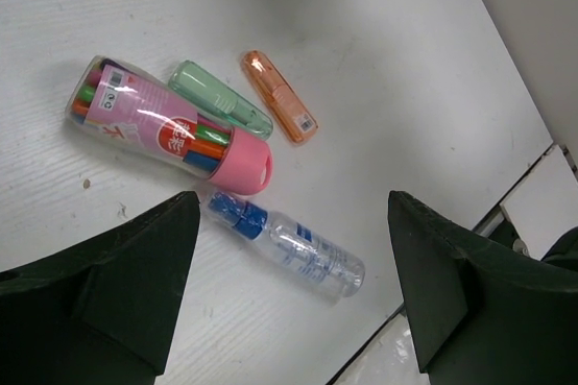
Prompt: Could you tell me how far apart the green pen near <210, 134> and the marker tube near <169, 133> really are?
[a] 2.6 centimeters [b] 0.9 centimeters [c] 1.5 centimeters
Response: a

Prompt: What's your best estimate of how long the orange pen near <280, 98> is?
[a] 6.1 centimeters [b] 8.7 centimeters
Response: b

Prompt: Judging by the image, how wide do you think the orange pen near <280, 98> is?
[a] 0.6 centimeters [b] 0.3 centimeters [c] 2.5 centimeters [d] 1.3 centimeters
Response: c

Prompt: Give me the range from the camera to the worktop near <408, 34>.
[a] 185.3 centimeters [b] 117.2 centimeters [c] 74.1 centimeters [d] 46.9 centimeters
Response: d

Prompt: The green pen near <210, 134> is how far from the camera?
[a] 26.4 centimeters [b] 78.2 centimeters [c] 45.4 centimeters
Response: a

